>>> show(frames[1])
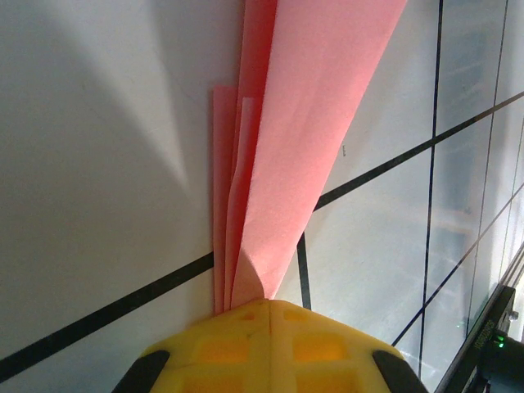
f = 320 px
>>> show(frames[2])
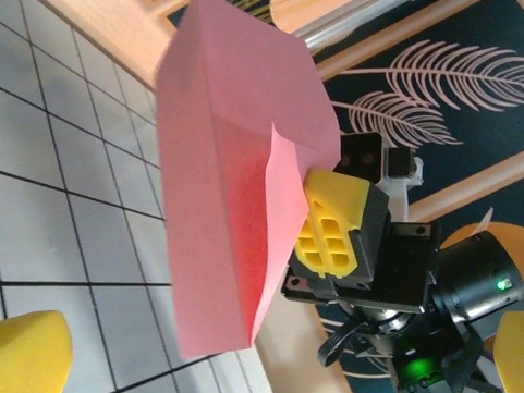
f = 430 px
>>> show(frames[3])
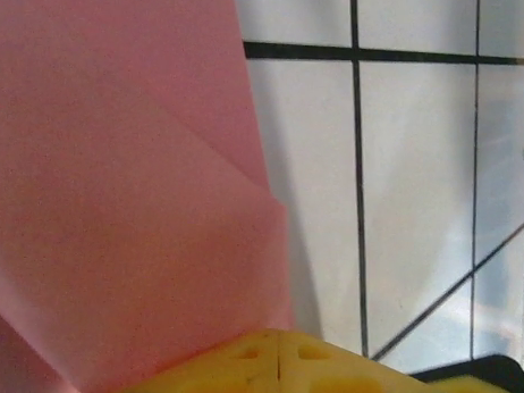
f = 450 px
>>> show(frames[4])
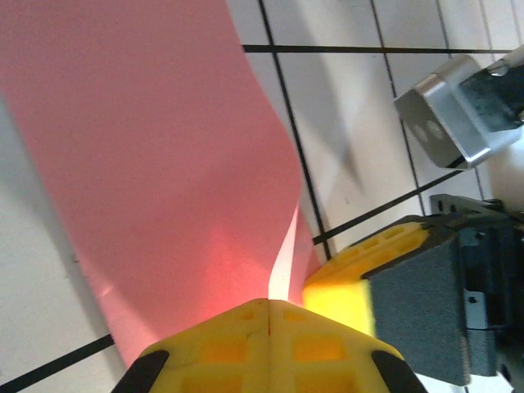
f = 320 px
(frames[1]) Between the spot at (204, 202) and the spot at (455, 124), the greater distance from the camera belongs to the spot at (455, 124).
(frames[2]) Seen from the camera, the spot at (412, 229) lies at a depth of 28.3 cm.
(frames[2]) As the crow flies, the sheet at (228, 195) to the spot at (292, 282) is 11.5 cm.
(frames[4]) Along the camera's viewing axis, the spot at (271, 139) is 15.7 cm out.
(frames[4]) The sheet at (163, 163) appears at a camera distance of 12.6 cm.
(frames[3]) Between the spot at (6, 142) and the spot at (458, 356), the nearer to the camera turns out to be the spot at (6, 142).
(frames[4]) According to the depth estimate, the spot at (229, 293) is 13.6 cm from the camera.
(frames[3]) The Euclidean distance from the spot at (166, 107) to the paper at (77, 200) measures 2.5 cm.
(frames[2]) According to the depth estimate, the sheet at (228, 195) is 20.6 cm from the camera.
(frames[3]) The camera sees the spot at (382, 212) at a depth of 14.8 cm.
